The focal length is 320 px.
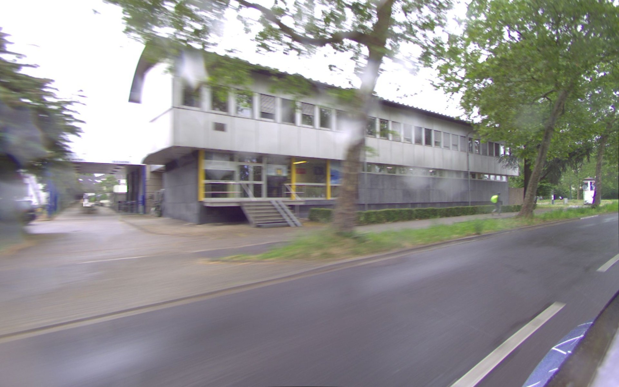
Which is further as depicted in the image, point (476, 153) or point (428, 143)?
point (476, 153)

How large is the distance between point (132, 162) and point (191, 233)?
777 inches

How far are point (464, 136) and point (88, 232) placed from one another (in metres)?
32.0

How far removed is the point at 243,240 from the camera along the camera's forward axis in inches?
431

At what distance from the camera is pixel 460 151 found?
31.5 meters

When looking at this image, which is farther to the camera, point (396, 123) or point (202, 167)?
point (396, 123)

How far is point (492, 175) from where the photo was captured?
3634cm

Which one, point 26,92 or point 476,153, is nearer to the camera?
point 26,92

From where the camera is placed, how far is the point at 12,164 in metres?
12.0

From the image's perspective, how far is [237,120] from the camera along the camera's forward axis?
18.0 m

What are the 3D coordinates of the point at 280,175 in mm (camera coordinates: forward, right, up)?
(20490, -1609, 869)

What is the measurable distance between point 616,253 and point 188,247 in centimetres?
1131

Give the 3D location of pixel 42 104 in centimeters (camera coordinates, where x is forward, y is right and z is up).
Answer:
(1227, -1010, 313)

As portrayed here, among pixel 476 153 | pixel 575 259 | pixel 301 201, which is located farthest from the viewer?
pixel 476 153

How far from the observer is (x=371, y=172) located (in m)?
24.9

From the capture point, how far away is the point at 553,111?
1803 centimetres

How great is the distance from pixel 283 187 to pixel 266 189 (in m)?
1.25

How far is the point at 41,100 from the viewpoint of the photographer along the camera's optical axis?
1218 centimetres

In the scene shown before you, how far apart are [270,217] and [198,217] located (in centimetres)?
390

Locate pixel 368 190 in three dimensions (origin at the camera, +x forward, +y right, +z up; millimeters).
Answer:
(24619, 4812, -74)

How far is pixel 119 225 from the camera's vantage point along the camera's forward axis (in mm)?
18557

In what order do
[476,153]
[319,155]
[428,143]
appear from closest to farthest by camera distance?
[319,155]
[428,143]
[476,153]

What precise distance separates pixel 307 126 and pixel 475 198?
2274cm
